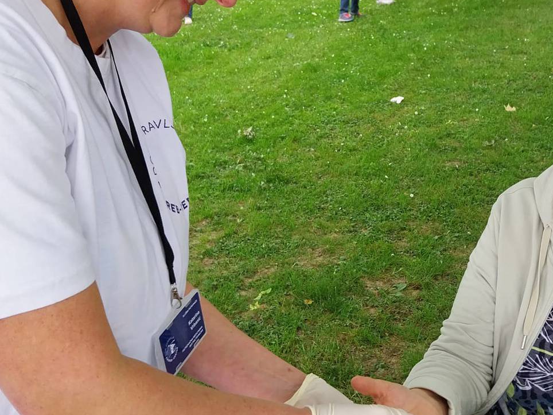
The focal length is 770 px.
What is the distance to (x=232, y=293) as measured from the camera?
4.12 meters

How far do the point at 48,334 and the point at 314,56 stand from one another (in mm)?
8160

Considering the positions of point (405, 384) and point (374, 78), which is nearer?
point (405, 384)

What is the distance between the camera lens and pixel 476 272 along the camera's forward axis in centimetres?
204

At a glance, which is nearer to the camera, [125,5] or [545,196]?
[125,5]

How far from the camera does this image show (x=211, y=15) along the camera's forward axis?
12.2 meters

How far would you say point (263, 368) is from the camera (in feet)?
5.52

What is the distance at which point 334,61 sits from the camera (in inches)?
335

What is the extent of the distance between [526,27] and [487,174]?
17.6 feet

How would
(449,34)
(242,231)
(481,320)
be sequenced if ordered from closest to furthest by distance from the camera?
(481,320)
(242,231)
(449,34)

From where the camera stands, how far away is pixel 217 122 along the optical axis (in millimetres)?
6719

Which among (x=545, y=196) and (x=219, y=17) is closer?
(x=545, y=196)

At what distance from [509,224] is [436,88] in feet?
18.1

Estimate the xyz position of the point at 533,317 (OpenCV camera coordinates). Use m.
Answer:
(0.65, 0.28, 1.93)

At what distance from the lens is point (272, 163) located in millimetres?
5768

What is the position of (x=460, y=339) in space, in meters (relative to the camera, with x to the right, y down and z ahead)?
(0.48, 0.35, 2.01)

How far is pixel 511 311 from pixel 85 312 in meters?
1.32

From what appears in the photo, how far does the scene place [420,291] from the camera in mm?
4023

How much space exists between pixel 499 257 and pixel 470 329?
0.21 metres

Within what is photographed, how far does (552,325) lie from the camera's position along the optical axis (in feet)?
6.31

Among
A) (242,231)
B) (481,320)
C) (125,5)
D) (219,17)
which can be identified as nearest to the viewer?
(125,5)

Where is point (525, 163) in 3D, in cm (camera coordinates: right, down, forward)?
(176, -31, 530)

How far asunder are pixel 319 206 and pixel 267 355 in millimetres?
3362
